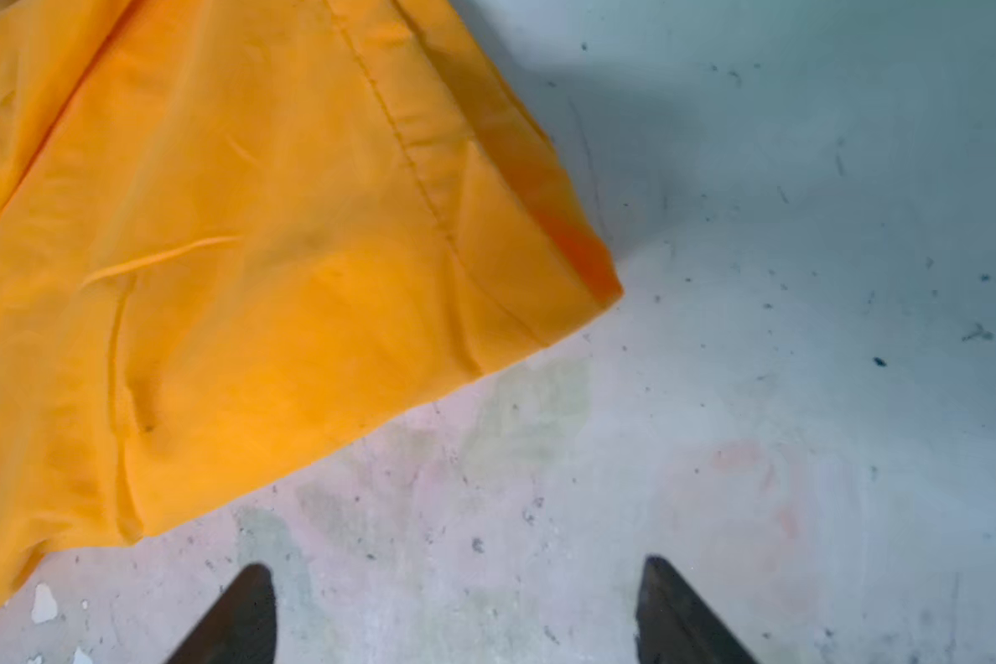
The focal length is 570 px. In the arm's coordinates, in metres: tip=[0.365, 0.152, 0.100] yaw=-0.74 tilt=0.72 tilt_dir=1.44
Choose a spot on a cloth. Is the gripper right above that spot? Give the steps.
Cloth: at (194, 213)
Spot straight below the gripper: (565, 467)
Offset right in the image ≈ -0.130 m
Offset up in the image ≈ 0.078 m
Image right, in the arm's axes = (cos(yaw), sin(yaw)) = (cos(-0.74), sin(-0.74)) = (0.738, -0.674)
Image up, in the arm's axes = (-sin(yaw), cos(yaw)) = (0.674, 0.738)
Move = offset right × image right + offset up × image up = -0.130 × (0.738, -0.674) + 0.078 × (0.674, 0.738) = (-0.043, 0.145) m
Goal = tip + move = (0.365, 0.152) + (-0.043, 0.145) = (0.322, 0.297) m
Length of the move = √((-0.043)² + 0.145²) = 0.151 m
Lined up (within 0.02 m)? 0.151 ≥ 0.02, so no
